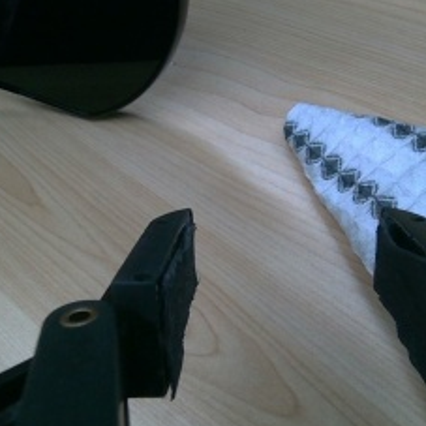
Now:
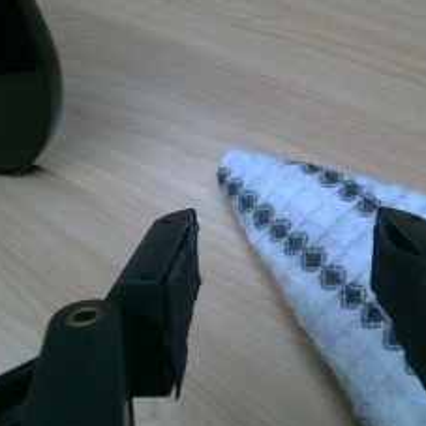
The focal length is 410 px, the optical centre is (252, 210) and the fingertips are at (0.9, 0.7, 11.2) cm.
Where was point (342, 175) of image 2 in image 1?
[414, 128]
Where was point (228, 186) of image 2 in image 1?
[295, 138]
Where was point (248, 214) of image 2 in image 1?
[315, 165]
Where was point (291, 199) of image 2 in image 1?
[361, 149]
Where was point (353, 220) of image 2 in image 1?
out of view
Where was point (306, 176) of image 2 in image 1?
[376, 128]
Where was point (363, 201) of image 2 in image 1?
out of view
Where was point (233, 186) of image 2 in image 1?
[301, 137]
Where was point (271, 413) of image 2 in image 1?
[334, 358]
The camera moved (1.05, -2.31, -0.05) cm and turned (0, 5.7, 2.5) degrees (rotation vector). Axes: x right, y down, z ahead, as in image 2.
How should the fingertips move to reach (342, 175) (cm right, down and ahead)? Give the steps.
Match in image 1: (414, 128)
Lens distortion: small
Without the rotation = (414, 128) rotated by (0, -5.7, -2.5) degrees = (365, 125)
Parallax in y = 125 - 175 = -50 px
Pixels from centre = 125 - 210 = -85 px
Depth = (focal length × move down - pixels from centre × move ahead) / parallax = (410 × (-2.31) - (-85) × (-0.05)) / (-50) = (-947.1 - 4.25) / (-50) = -951.35 / (-50) = 19.0 cm
Right of the camera = (x - centre x) × depth / focal length = (342 - 252) × 19.0 / 410 = 4.2 cm
Down from the camera = (y - centre y) × depth / focal length = (175 - 210) × 19.0 / 410 = -1.6 cm
Offset = (right, down, depth) - fingertips = (4.2, -1.6, 19.0) - (0.9, 0.7, 11.2) = (3.3, -2.3, 7.8) cm
Between the fingers? no
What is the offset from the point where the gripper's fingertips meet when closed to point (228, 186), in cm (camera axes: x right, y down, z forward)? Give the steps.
Match in image 1: (295, 138)
Lens distortion: small
Without the rotation = (295, 138) rotated by (0, -5.7, -2.5) degrees = (251, 137)
Parallax in y = 137 - 186 = -49 px
Pixels from centre = 137 - 210 = -73 px
Depth = (focal length × move down - pixels from centre × move ahead) / parallax = (410 × (-2.31) - (-73) × (-0.05)) / (-49) = (-947.1 - 3.65) / (-49) = -950.75 / (-49) = 19.4 cm
Right of the camera = (x - centre x) × depth / focal length = (228 - 252) × 19.4 / 410 = -1.1 cm
Down from the camera = (y - centre y) × depth / focal length = (186 - 210) × 19.4 / 410 = -1.1 cm
Offset = (right, down, depth) - fingertips = (-1.1, -1.1, 19.4) - (0.9, 0.7, 11.2) = (-2.0, -1.8, 8.2) cm
Between the fingers? no
